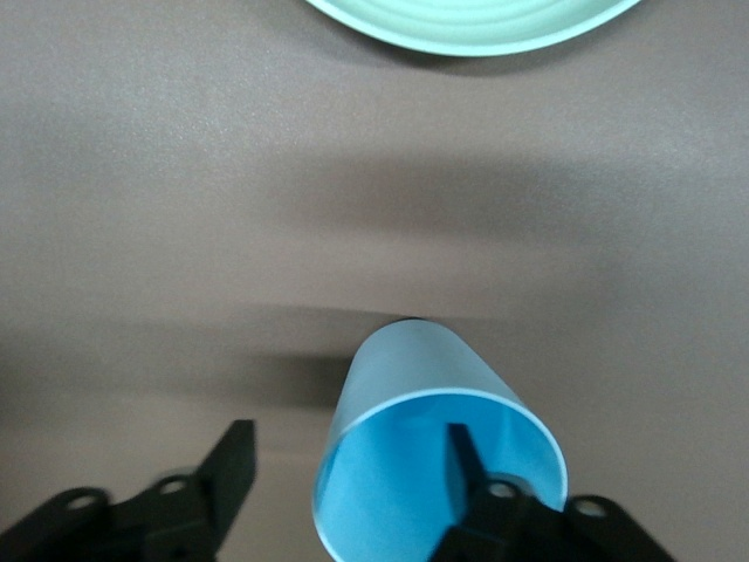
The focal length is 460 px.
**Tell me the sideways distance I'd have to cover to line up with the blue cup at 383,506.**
Right by 0.012 metres

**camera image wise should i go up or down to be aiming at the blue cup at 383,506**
Down

